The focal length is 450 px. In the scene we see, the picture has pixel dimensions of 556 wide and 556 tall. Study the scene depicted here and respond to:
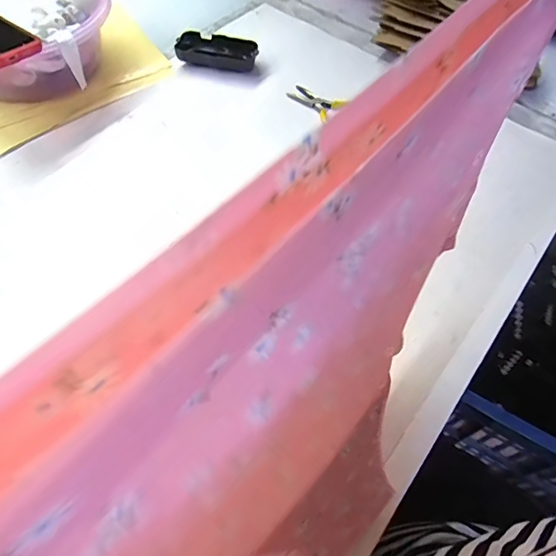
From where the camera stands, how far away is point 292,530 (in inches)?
9.22

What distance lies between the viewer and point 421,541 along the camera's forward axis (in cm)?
40.5

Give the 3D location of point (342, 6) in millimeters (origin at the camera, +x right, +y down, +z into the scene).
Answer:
(105, -443, 732)

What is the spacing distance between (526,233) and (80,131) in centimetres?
69.6

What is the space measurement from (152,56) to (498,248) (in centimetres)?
65.1

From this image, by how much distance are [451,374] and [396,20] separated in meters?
0.51

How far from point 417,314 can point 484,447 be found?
21.85 inches

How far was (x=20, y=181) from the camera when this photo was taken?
494 mm

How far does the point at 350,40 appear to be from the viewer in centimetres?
67.6

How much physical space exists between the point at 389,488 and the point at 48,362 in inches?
12.33

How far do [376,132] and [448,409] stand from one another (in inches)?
13.78

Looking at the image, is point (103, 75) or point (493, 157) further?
point (493, 157)

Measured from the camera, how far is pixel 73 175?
503mm

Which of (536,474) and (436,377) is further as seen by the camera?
(536,474)

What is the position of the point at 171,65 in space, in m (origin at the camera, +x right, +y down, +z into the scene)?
(-0.149, -0.298, 0.628)

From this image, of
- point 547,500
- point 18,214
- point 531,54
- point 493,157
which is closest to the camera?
point 531,54

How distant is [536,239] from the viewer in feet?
2.46

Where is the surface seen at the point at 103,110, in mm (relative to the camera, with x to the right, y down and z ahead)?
(-220, -211, 565)

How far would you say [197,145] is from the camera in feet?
1.82

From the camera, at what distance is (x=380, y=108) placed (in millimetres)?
113

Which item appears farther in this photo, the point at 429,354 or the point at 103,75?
the point at 103,75

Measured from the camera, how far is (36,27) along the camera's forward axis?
52.8 centimetres

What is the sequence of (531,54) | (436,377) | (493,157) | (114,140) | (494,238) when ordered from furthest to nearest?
1. (494,238)
2. (493,157)
3. (114,140)
4. (436,377)
5. (531,54)
